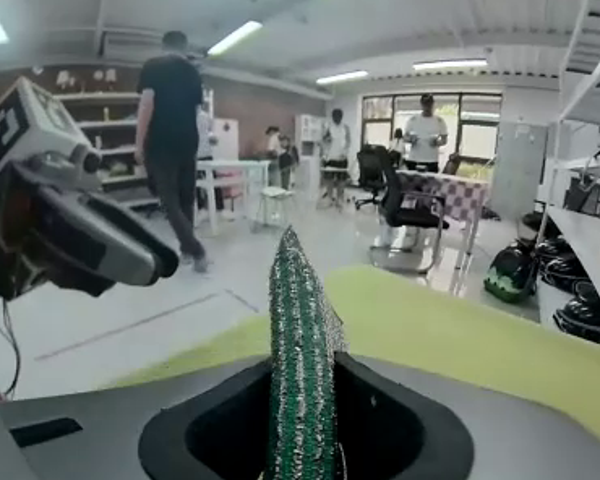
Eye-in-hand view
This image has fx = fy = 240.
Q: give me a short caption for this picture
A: gripper camera view of people in a bright workroom
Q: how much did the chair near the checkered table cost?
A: i can't tell what it cost from a photo.
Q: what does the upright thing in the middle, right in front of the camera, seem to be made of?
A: it looks like a coarse woven fabric with shiny metallic threads.
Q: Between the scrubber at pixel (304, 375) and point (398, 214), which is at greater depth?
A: point (398, 214)
